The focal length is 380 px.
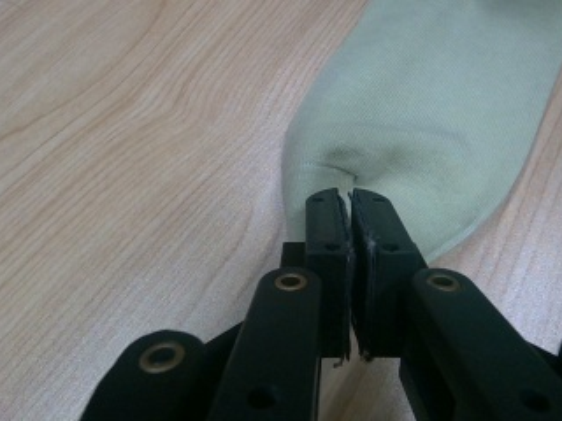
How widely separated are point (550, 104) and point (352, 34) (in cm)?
7.7

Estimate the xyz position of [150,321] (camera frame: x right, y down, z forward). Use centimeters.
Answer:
(-3.6, 3.1, 10.9)

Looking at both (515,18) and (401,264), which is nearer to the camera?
(401,264)

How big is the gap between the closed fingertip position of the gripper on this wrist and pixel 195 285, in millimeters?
45

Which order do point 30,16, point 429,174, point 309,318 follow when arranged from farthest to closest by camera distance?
1. point 30,16
2. point 429,174
3. point 309,318

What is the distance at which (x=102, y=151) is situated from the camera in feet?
0.445

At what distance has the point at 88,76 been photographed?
0.151 metres

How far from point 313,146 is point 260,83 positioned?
47 millimetres

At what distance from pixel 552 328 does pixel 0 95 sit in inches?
7.93

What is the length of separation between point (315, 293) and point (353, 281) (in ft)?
0.059

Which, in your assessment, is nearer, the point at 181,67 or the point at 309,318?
the point at 309,318

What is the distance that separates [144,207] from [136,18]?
90 millimetres

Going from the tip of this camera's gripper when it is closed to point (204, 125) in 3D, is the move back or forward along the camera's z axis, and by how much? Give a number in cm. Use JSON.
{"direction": "forward", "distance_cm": 2.4}

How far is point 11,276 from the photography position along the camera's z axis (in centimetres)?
12.0

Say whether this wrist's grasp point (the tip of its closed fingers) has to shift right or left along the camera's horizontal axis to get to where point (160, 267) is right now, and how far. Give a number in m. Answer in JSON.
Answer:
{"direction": "left", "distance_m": 0.054}

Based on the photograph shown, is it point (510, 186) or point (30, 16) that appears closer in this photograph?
point (510, 186)

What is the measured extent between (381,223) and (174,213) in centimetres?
6.9

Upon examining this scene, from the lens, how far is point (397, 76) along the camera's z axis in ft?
0.397

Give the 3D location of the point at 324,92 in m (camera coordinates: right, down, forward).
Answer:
(0.014, -0.039, 0.124)

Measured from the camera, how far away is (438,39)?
0.130 metres

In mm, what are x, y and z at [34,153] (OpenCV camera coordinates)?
(-85, -20, 138)

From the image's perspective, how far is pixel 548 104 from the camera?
0.126 metres

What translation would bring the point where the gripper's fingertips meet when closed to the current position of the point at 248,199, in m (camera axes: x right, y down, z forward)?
(-0.028, -0.011, 0.010)

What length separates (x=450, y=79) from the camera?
0.121 m

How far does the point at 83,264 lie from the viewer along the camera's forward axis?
119mm

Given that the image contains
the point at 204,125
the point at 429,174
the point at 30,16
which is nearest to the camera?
the point at 429,174

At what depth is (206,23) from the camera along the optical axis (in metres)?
0.158
